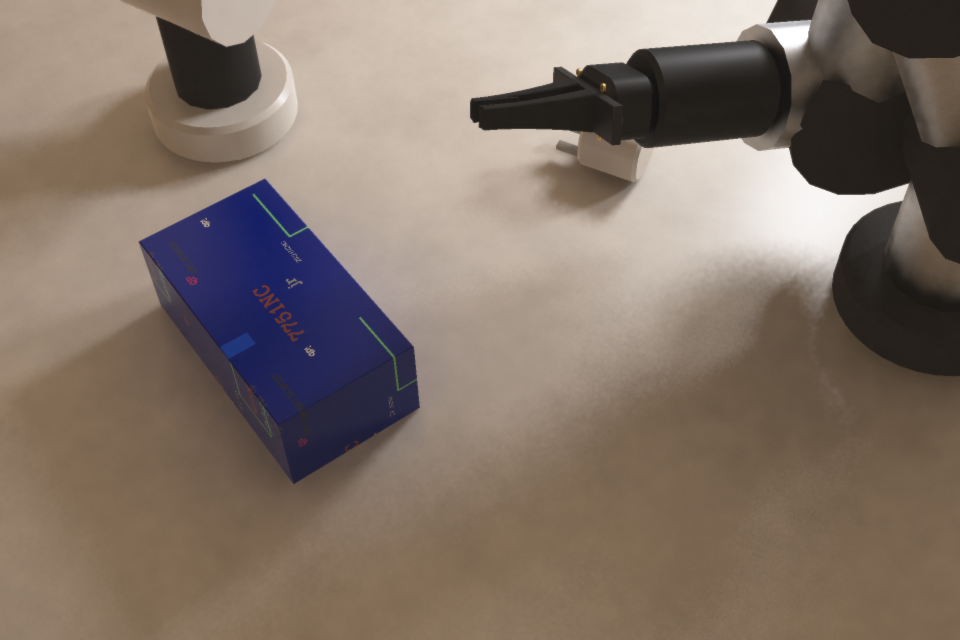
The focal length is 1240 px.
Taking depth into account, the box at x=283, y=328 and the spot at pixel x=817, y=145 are 33.5 centimeters apart.
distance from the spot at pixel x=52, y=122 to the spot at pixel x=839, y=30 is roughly 59.0 centimeters
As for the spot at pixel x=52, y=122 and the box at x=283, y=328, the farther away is the spot at pixel x=52, y=122.
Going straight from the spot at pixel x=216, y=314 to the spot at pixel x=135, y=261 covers 14.4 centimeters.
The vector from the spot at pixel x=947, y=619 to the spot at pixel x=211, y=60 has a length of 59.3 centimeters.
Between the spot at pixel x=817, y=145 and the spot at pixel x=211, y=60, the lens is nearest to the spot at pixel x=817, y=145.
